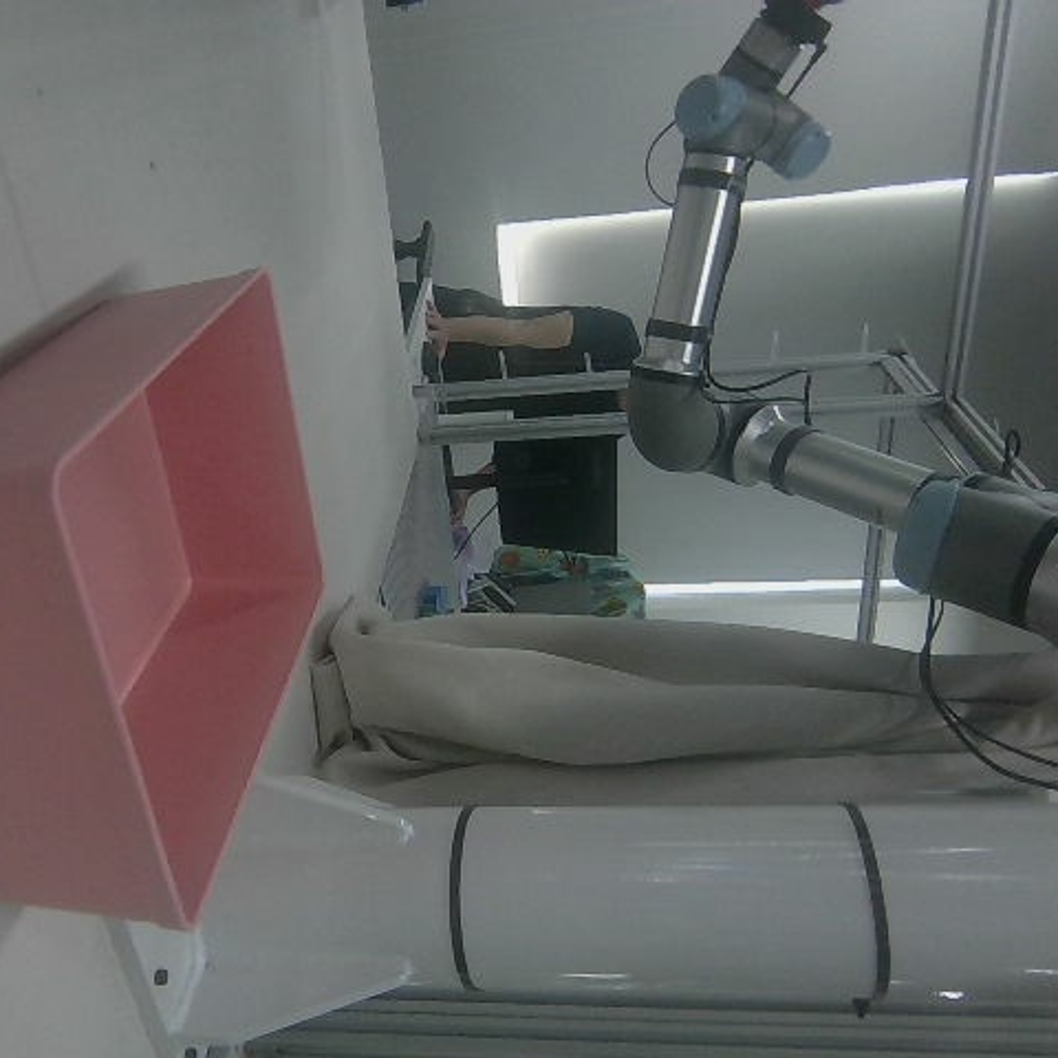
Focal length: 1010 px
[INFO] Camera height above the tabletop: 287 mm.
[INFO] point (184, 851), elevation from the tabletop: 83 mm.
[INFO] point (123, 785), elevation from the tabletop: 94 mm.
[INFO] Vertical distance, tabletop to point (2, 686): 52 mm.
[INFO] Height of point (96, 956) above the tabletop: 0 mm.
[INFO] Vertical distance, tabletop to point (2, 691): 51 mm.
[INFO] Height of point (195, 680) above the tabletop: 42 mm.
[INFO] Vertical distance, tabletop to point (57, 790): 61 mm.
